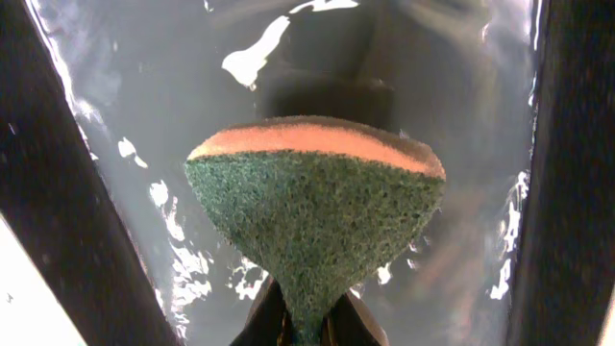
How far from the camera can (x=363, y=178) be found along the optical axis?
6.3cm

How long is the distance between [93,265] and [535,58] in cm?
18.0

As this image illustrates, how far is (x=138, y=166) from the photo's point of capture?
5.00 inches

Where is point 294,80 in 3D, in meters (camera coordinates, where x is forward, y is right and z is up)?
(0.110, -0.004, 0.032)

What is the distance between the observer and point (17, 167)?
0.338 ft

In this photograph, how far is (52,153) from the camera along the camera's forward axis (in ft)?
0.371

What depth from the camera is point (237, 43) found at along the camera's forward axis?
0.106 meters

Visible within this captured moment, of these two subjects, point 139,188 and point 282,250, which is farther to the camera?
point 139,188

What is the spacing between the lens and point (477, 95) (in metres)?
0.108

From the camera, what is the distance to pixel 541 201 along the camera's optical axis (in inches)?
4.44

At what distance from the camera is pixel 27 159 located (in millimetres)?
105

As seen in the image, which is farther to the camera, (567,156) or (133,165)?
(133,165)

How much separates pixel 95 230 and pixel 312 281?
10.7 cm

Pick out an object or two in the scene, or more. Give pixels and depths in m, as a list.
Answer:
- green-and-orange scouring sponge (317, 206): 0.065 m

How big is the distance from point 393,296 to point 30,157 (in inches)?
6.18

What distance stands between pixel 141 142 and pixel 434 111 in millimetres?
112

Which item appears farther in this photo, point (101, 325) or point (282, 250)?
point (101, 325)

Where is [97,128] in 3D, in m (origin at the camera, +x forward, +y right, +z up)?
(0.121, -0.081, 0.017)
